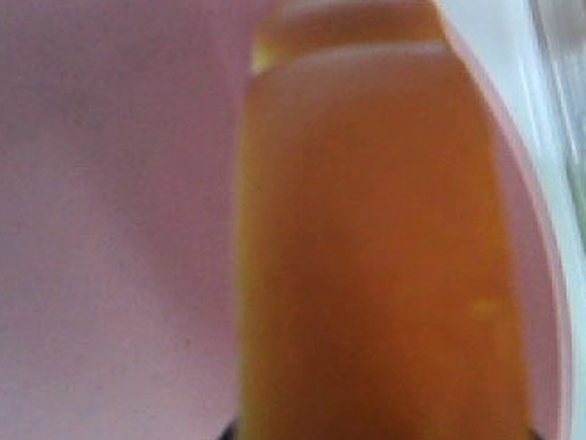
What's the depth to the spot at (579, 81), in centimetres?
21.7
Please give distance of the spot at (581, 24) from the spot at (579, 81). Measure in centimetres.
1.5
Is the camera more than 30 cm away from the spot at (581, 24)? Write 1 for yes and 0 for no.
0
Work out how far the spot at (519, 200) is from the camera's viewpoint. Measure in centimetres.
18.6
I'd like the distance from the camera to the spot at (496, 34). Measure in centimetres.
21.4
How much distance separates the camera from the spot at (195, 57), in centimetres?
17.9
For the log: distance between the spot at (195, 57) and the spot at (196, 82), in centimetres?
0.5
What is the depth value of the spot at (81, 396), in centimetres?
17.3
